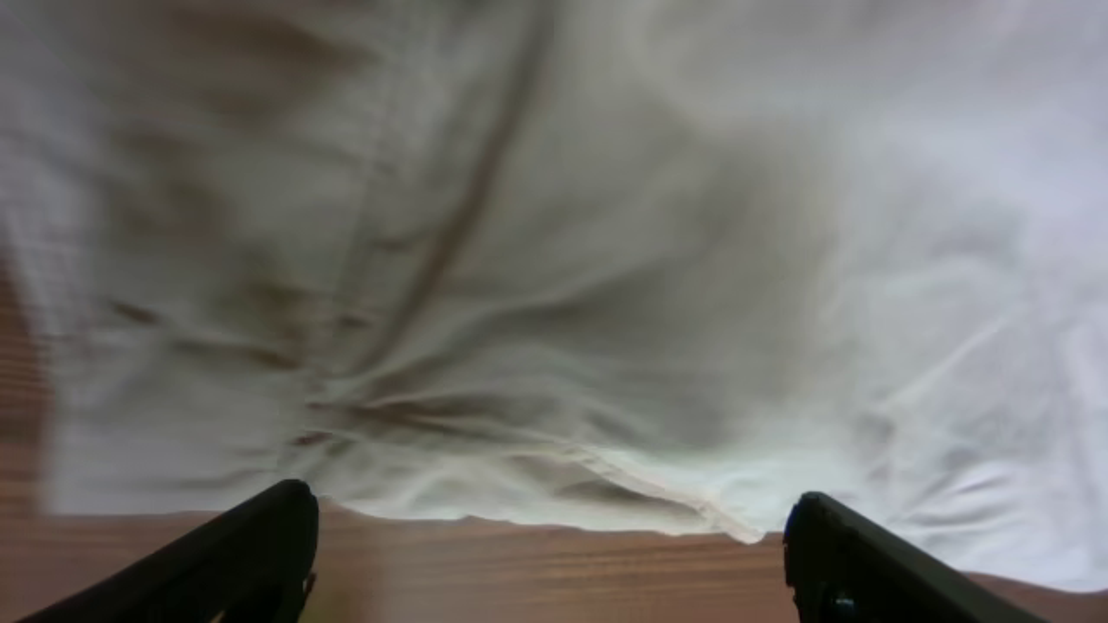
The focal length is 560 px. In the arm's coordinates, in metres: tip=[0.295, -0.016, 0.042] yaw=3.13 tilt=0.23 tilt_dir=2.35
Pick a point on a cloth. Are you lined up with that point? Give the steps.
Cloth: pixel (617, 265)
Going straight down, the gripper lands at: (518, 325)
Gap right in the image ≈ 0.024 m
Gap up in the image ≈ 0.015 m
Image right, in the arm's axes = (cos(yaw), sin(yaw)) = (cos(3.13), sin(3.13)) = (-1.000, 0.012)
Image up, in the arm's axes = (-sin(yaw), cos(yaw)) = (-0.012, -1.000)
Move = gap right · image right + gap up · image up = 0.024 · (-1.000, 0.012) + 0.015 · (-0.012, -1.000) = (-0.024, -0.015) m
Target = tip + move = (0.295, -0.016) + (-0.024, -0.015) = (0.271, -0.031) m
Distance to move = √((-0.024)² + (-0.015)²) = 0.028 m
Lined up (within 0.02 m)? 0.028 ≥ 0.02, so no
